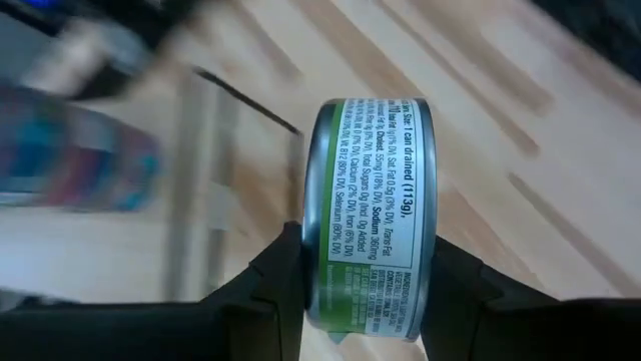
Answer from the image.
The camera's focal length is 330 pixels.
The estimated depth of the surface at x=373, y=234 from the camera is 0.080 meters.
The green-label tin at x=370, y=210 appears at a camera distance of 0.080 meters.
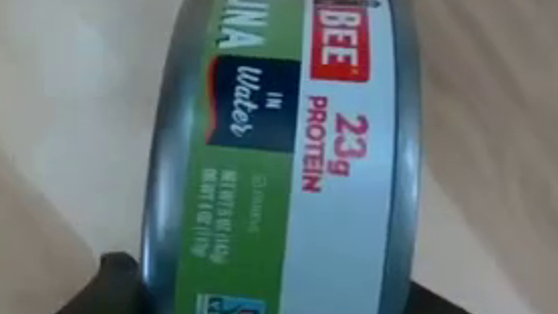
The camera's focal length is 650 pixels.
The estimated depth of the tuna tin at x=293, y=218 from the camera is 0.079 meters.
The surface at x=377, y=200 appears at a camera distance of 0.080 meters.
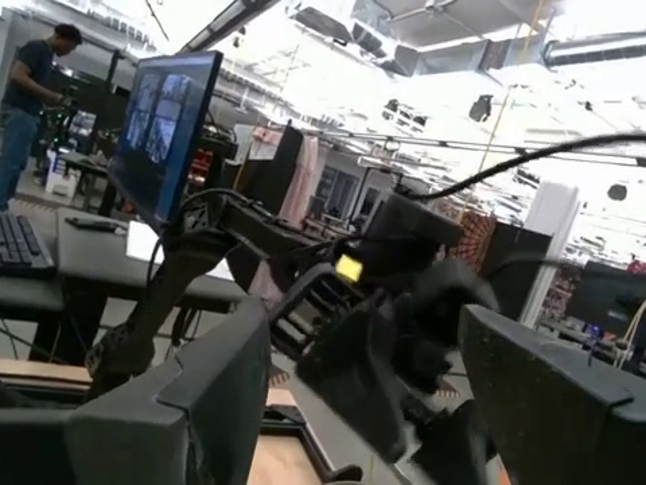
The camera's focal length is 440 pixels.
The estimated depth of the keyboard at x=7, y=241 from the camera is 1.079 meters.
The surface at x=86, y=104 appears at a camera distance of 4.532 meters.
